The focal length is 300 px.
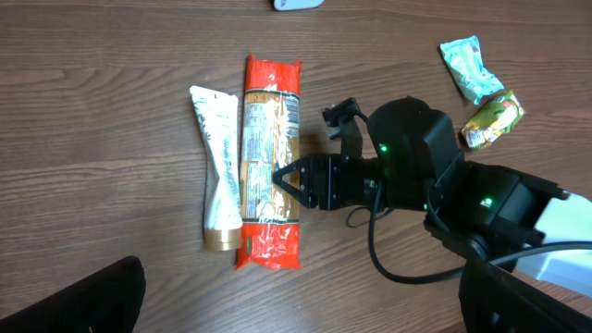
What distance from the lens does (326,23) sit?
0.506 m

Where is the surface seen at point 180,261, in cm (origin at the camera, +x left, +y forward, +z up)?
(15.4, 39.5, -12.4)

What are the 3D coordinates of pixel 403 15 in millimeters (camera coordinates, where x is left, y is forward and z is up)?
(-199, 558, 285)

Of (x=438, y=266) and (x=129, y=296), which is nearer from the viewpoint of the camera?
(x=129, y=296)

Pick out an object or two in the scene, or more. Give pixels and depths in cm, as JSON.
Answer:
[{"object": "packet", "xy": [269, 158], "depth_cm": 41.0}]

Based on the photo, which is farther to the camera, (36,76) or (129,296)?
(36,76)

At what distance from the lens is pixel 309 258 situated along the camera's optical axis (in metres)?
0.447

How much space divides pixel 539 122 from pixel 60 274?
871mm

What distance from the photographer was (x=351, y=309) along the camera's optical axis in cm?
45.6

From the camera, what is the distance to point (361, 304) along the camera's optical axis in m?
0.462

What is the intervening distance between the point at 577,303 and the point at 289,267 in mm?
606

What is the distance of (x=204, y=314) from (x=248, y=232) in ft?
0.400

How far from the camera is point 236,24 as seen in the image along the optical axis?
458 mm

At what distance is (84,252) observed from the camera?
1.195 feet

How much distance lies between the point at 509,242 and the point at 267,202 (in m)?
0.267

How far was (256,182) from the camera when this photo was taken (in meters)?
0.406

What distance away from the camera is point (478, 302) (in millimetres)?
80

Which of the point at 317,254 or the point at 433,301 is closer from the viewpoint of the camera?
the point at 317,254
